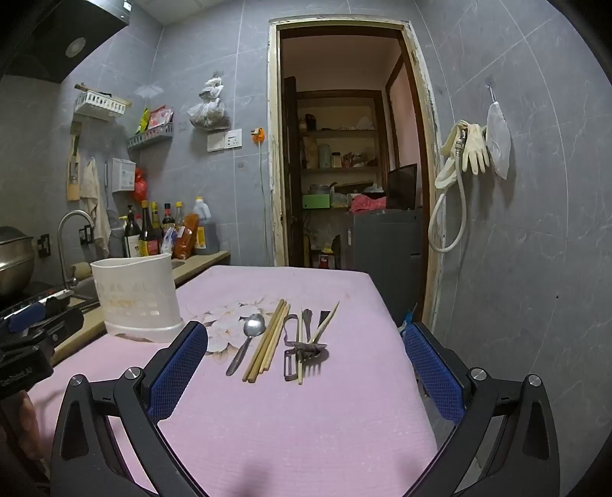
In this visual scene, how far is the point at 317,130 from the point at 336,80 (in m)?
0.59

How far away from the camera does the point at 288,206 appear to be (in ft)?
3.71

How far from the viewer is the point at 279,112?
904 mm

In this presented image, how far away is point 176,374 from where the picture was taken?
0.07 meters

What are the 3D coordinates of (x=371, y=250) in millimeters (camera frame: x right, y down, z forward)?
(395, -28, 1342)

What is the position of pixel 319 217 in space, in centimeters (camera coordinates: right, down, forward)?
(14.8, -36.1, 223.7)

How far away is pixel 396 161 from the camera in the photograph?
1.84 metres

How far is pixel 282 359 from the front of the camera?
0.906ft

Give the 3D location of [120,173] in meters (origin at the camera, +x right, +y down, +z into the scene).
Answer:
(-0.839, -0.377, 0.788)

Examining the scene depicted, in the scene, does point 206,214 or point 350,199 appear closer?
point 206,214

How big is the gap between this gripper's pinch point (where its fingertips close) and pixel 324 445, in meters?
0.12

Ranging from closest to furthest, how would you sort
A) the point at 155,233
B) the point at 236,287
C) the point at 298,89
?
the point at 236,287, the point at 155,233, the point at 298,89

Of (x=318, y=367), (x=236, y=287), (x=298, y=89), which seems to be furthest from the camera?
(x=298, y=89)

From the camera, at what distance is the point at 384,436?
146mm

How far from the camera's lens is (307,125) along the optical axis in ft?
6.67

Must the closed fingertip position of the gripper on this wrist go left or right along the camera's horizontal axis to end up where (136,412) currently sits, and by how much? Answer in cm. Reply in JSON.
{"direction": "left", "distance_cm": 5.0}

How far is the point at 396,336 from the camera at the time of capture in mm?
302

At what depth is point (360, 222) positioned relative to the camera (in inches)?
51.58

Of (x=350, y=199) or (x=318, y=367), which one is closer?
(x=318, y=367)

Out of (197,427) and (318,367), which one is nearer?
(197,427)

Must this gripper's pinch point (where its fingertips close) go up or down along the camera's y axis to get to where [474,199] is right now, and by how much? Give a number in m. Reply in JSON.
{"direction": "up", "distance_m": 0.263}

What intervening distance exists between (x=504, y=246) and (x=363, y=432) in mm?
778

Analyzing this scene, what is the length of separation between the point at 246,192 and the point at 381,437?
0.98m

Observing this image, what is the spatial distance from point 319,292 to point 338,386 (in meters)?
0.28

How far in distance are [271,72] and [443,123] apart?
0.83 m

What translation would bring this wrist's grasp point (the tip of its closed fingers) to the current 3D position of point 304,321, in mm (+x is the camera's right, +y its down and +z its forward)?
(0, 70, 243)

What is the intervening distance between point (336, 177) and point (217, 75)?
4.913ft
